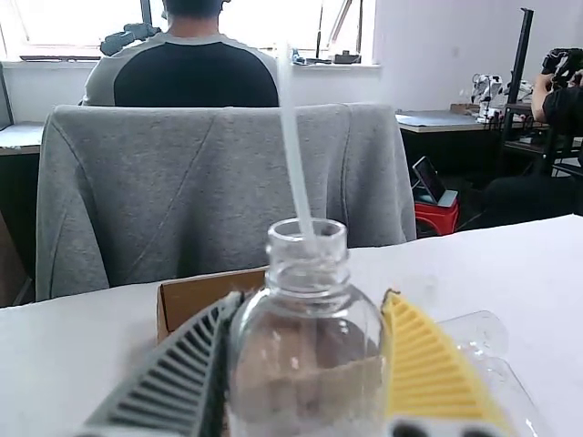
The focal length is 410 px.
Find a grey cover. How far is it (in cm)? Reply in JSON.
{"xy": [155, 195], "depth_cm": 52.2}
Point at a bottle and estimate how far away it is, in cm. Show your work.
Position in the image: (308, 343)
Endpoints: (230, 327), (384, 327)
Size in pixels = 384 - 230 = 154 px
Real size ~ 3.7 cm
Distance from the camera = focal length * real size / size in pixels = 410 * 3.7 / 154 = 9.9 cm
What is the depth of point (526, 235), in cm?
58.1
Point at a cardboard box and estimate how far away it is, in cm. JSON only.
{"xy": [185, 298], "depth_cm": 39.7}
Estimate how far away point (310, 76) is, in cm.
244.3
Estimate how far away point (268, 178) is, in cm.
54.8
